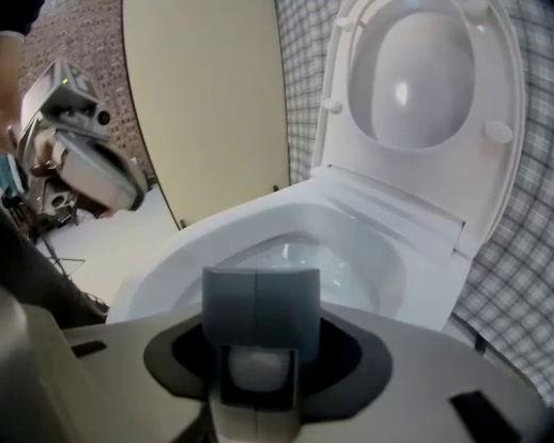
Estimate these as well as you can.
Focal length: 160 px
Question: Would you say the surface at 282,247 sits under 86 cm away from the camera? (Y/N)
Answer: Y.

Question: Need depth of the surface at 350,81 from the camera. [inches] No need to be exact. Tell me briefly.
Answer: The range from the camera to the surface at 350,81 is 10 in.

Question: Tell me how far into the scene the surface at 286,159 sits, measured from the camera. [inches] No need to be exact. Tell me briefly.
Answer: The surface at 286,159 appears at a camera distance of 44 in.

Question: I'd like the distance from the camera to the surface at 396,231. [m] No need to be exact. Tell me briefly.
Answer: From the viewpoint of this photo, the surface at 396,231 is 0.22 m away.

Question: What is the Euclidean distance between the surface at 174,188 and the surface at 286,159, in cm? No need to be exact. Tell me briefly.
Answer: The Euclidean distance from the surface at 174,188 to the surface at 286,159 measures 77 cm.

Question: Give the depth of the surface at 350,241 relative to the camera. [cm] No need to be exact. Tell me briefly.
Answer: The camera sees the surface at 350,241 at a depth of 30 cm.

